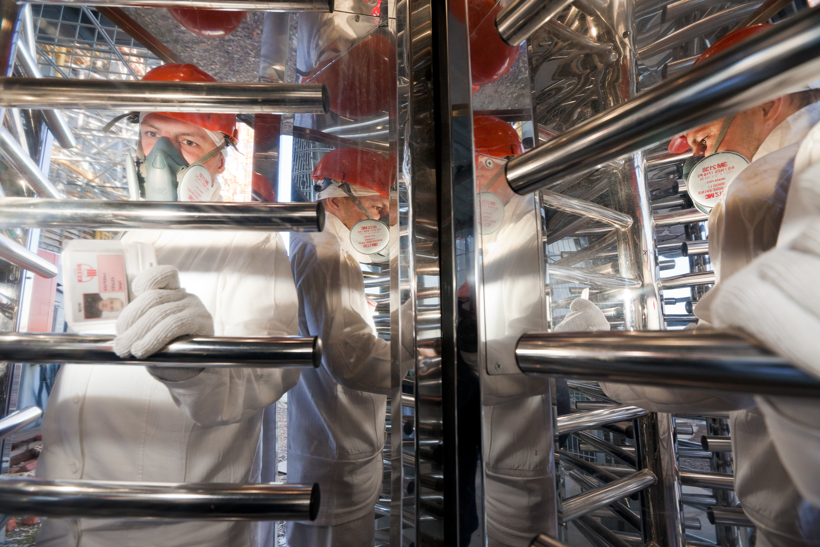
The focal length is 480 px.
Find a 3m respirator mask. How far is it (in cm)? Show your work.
Position in the image: (173, 174)
Edges: (128, 171), (218, 183)
Apparent size = √((218 - 128)² + (183 - 171)²) = 91 px
Actual size ≈ 14.3 cm
Depth = focal length · actual size / apparent size = 480 · 14.3 / 91 = 75.4 cm
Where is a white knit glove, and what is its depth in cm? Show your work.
Position in the image: (159, 314)
Edges: (114, 348), (188, 293)
Apparent size = √((188 - 114)² + (348 - 293)²) = 92 px
Actual size ≈ 11.9 cm
Depth = focal length · actual size / apparent size = 480 · 11.9 / 92 = 62.1 cm
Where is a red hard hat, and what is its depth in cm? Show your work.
Position in the image: (193, 116)
Edges: (161, 65), (235, 138)
Apparent size = √((235 - 161)² + (138 - 65)²) = 104 px
Actual size ≈ 17.2 cm
Depth = focal length · actual size / apparent size = 480 · 17.2 / 104 = 79.4 cm
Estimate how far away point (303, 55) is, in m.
0.83
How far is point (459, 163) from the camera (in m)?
0.72
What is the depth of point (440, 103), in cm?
76.8
